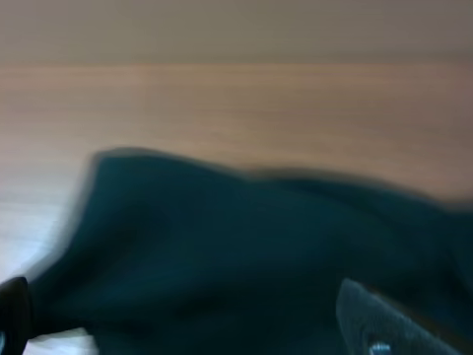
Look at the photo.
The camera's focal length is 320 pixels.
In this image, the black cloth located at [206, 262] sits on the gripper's right.
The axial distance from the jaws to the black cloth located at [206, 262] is 155 mm.
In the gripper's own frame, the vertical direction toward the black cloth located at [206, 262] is down.
